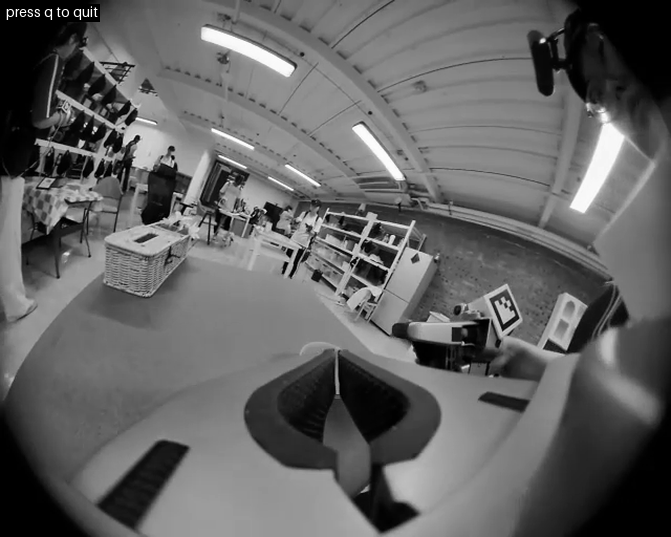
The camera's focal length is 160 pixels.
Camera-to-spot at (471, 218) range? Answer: 2.13 m, roughly.
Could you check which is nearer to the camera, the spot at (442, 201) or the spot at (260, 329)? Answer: Pretty sure it's the spot at (260, 329).
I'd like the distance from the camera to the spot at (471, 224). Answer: I'd say 2.27 m.
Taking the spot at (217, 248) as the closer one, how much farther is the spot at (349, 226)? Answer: by 1.28 m
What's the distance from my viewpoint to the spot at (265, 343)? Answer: It's roughly 0.30 m from the lens.
